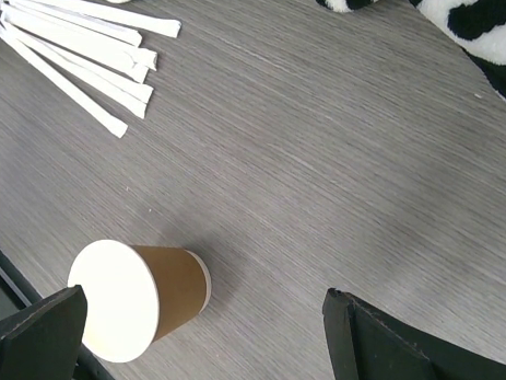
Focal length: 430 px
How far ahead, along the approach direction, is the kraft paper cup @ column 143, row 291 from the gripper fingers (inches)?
Moving straight along its axis, the tool tip reaches the level of the kraft paper cup @ column 143, row 291 after 3.2 inches.
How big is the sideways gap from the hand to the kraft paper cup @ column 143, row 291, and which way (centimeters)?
Relative to the jaws, the side-to-side position of the kraft paper cup @ column 143, row 291 is 4.4 centimeters left.
